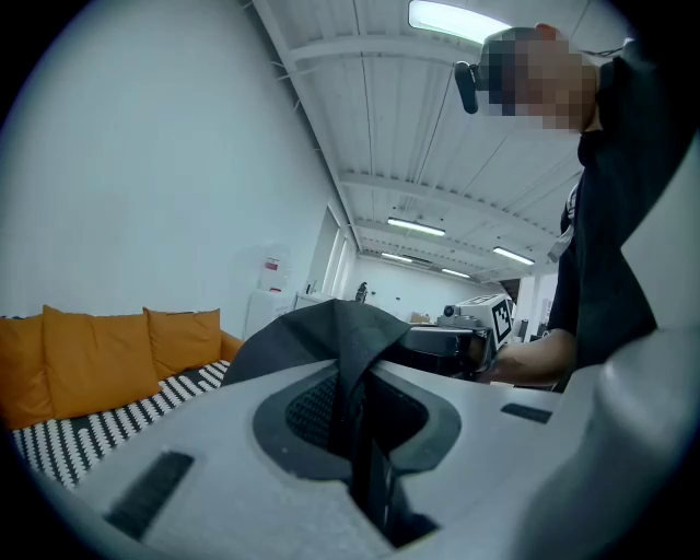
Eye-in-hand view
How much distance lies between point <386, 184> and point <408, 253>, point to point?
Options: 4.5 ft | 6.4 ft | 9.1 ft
9.1 ft

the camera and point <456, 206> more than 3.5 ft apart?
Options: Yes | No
Yes

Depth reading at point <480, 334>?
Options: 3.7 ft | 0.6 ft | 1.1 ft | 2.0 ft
0.6 ft

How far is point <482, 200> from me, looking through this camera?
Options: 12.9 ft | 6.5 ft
6.5 ft

